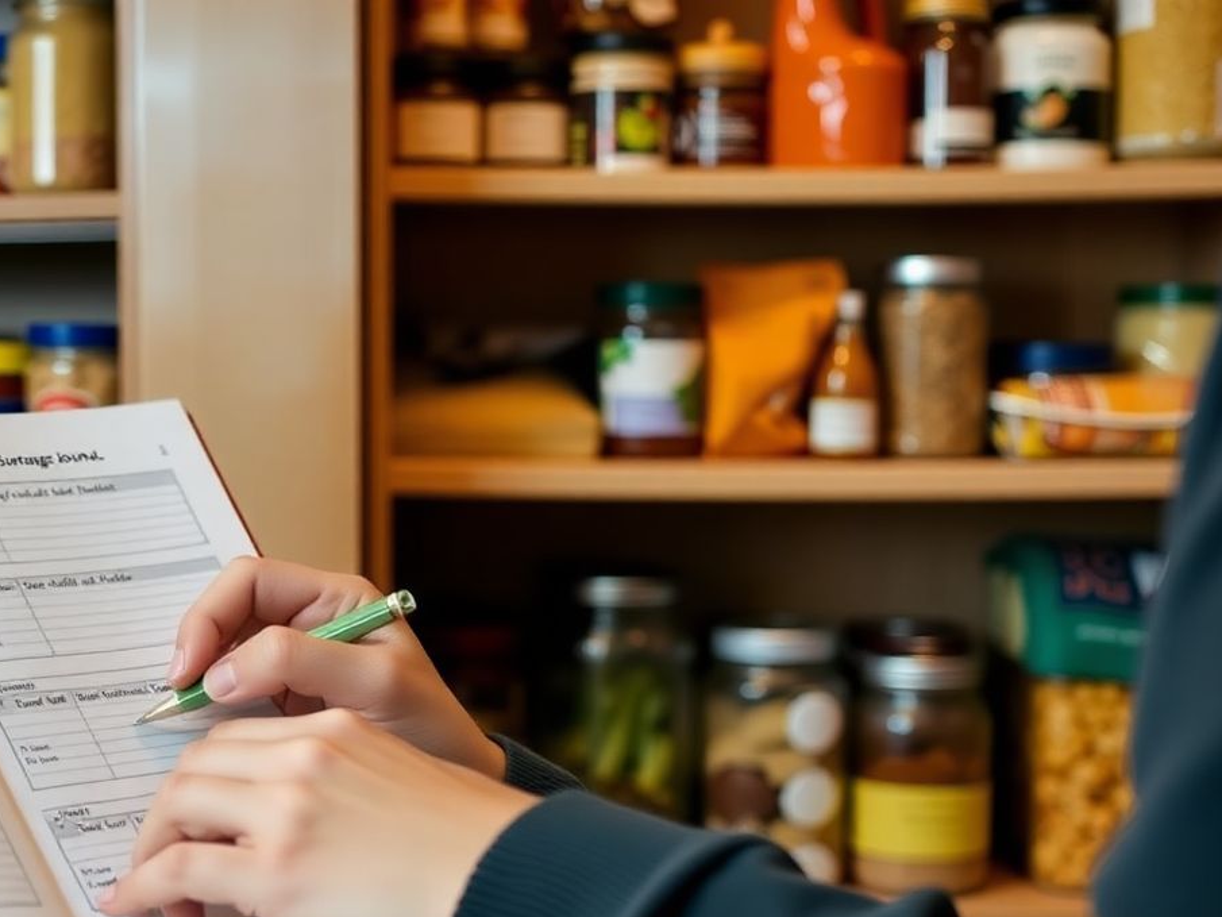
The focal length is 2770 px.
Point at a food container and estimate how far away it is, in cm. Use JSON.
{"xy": [1067, 690], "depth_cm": 175.9}
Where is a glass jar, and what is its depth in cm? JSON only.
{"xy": [922, 762], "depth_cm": 176.2}
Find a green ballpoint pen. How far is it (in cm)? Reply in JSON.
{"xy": [328, 631], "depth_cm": 114.9}
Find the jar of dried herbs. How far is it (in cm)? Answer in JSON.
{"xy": [933, 357], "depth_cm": 175.2}
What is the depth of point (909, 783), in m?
1.76
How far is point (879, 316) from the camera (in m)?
1.79
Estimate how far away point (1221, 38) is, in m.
1.72
